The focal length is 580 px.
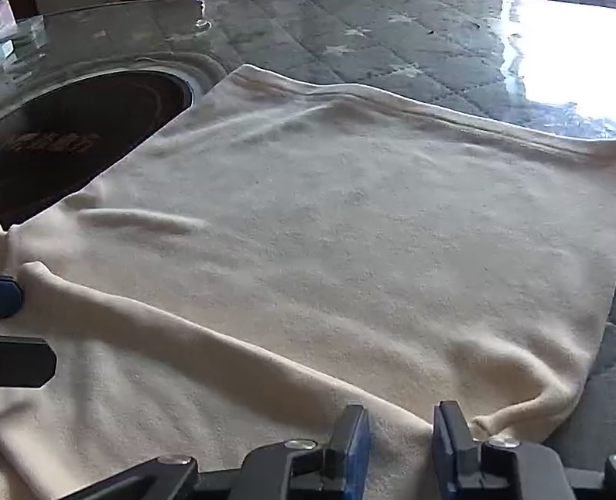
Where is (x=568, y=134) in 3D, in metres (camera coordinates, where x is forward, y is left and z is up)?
(0.308, -0.151, 0.070)

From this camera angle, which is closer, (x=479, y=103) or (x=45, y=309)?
(x=45, y=309)

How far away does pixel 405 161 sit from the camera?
10.90 inches

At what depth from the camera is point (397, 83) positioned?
38.4cm

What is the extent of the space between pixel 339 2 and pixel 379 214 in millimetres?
383

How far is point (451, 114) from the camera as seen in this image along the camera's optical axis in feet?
1.001

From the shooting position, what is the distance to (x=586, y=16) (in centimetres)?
46.4

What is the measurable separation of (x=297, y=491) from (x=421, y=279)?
132 millimetres

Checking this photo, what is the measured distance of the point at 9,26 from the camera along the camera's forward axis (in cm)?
69.3

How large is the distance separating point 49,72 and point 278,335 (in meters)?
0.480

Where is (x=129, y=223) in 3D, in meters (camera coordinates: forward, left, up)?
(0.274, 0.088, 0.014)

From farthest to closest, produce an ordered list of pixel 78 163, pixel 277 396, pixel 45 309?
1. pixel 78 163
2. pixel 45 309
3. pixel 277 396

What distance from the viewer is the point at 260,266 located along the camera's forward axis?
9.26 inches

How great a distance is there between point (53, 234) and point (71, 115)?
0.205 meters

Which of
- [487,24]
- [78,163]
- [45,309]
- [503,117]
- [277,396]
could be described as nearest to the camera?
[277,396]

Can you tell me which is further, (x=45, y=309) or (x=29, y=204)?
(x=29, y=204)

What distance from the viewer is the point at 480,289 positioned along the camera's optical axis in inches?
8.07

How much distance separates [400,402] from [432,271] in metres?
0.061

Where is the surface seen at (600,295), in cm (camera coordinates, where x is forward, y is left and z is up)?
(19.5, -10.9, -1.6)

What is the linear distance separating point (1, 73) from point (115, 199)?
0.426 metres

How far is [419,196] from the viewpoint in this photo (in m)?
0.253

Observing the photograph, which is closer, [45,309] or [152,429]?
[152,429]

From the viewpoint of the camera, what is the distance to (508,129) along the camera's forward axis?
28.9 centimetres
